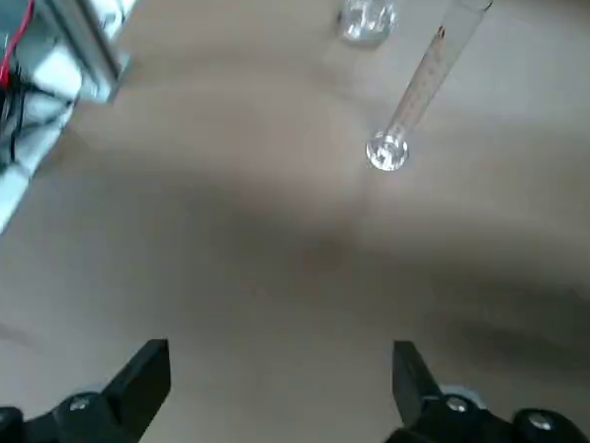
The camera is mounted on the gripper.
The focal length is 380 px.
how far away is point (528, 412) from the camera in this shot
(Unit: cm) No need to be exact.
9 cm

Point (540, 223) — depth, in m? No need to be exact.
0.51 m

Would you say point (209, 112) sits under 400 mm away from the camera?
Nope

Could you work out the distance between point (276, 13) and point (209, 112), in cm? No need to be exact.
22 cm

